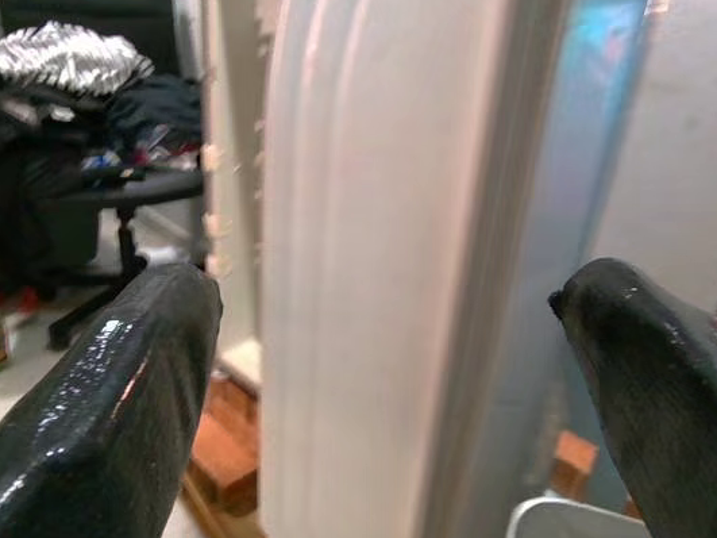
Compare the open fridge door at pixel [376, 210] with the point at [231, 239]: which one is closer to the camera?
The open fridge door at pixel [376, 210] is nearer.
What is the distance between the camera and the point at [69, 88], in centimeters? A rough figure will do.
133 cm or so.
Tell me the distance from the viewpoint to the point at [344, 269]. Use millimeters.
236 mm or so.
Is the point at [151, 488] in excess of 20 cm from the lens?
no
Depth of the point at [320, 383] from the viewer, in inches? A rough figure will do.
Its depth is about 10 in.
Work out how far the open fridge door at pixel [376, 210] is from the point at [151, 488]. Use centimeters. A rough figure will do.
I get 16 cm.
